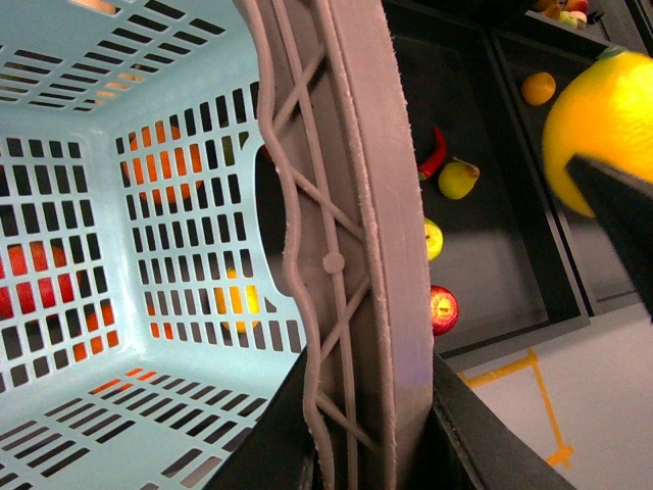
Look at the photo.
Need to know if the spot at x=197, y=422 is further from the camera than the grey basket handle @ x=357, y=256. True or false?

True.

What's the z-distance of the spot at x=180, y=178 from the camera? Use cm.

The camera is 29.4 cm from the spot at x=180, y=178.

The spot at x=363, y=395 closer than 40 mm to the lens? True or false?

False.

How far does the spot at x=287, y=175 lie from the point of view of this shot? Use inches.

Around 2.7 in.

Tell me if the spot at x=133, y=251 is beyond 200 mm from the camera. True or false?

True.

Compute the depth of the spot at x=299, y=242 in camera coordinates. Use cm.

It's 7.2 cm away.

